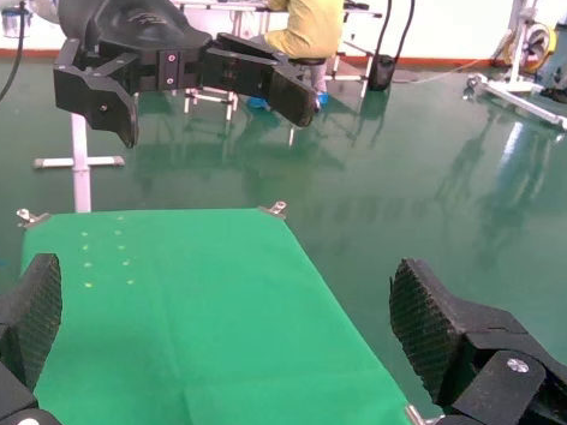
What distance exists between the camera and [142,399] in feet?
2.509

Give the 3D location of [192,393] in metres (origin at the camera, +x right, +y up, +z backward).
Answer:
(-0.142, -0.283, -0.793)

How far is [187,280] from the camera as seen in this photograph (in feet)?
3.443

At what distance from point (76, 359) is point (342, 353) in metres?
0.452

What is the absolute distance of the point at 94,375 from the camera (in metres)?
0.789

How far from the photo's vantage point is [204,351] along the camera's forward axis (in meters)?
0.880

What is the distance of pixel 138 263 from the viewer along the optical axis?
1081mm

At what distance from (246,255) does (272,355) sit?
30.7cm

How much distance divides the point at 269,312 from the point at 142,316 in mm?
238

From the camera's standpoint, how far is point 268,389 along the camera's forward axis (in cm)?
82.2

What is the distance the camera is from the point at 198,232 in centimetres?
121.0

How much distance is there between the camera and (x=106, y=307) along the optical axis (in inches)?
37.08

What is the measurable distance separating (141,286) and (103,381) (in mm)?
262

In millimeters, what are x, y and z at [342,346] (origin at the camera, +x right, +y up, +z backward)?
(100, -235, -931)

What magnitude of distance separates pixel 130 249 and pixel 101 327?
263mm

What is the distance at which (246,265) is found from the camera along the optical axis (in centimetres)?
111.4

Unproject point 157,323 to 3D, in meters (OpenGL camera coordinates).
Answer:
(-0.230, -0.203, -0.926)

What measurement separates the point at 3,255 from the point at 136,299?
1.480m
